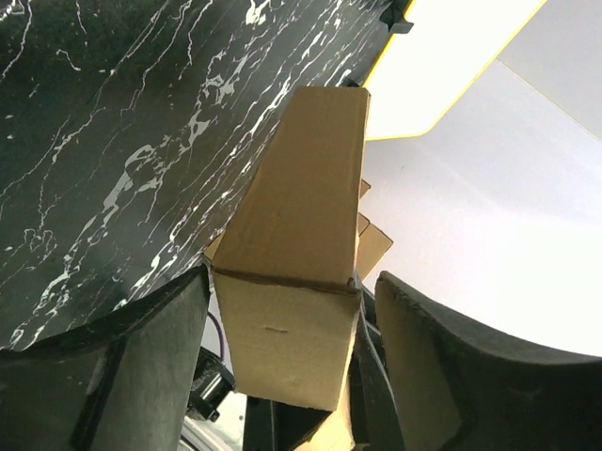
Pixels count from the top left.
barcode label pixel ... Not in view.
lens-to-box near [296, 236] distance ... 134 mm.
